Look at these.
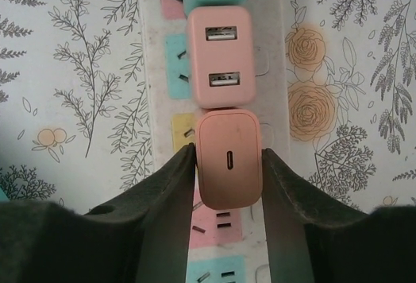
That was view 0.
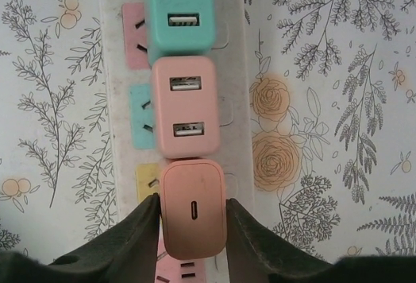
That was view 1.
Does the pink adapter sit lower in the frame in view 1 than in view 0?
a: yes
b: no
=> a
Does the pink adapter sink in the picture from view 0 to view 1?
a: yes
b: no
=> a
